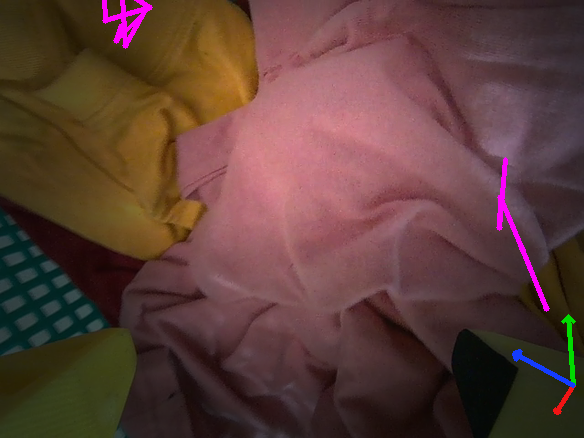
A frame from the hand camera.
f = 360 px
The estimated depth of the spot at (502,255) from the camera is 12.1 centimeters.
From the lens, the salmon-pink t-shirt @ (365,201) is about 11.5 centimeters away.
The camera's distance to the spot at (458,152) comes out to 11.3 centimeters.
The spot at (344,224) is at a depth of 11.4 centimeters.
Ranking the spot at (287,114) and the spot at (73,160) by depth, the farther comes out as the spot at (73,160).
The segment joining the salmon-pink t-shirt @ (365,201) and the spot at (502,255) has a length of 5.2 centimeters.
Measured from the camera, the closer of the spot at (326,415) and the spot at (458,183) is the spot at (458,183).
